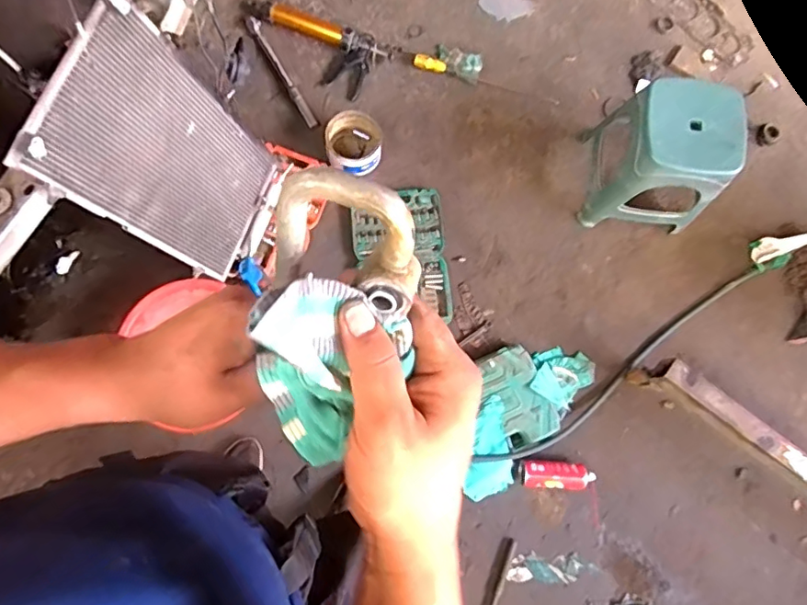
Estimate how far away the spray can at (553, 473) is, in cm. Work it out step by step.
Edges: (520, 473), (596, 477)
Physical size: about 19.7 cm
Apparent size = sqrt((596 - 520)^2 + (477 - 473)^2) = 76 px
Focal length: about 550 px
Depth = focal length * physical size / apparent size = 550 * 19.7 / 76 = 142.6 cm
